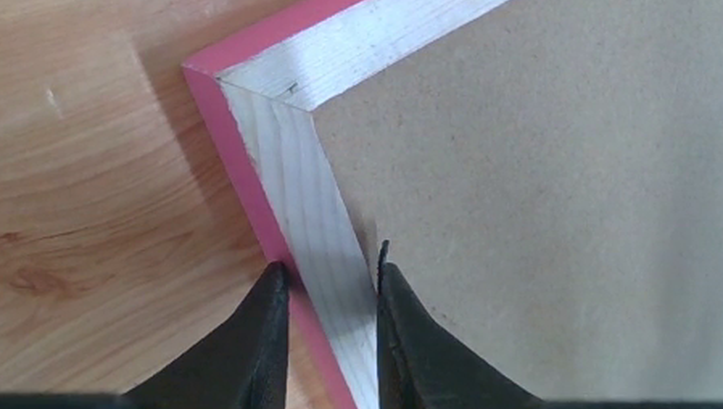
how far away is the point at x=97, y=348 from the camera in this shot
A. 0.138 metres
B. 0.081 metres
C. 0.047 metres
A.

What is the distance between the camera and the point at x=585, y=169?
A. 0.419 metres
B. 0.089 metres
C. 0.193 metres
C.

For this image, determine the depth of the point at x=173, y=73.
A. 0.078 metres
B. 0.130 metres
B.

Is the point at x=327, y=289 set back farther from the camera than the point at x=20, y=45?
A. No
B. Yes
B.

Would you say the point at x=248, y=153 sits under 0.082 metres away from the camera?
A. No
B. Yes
A.

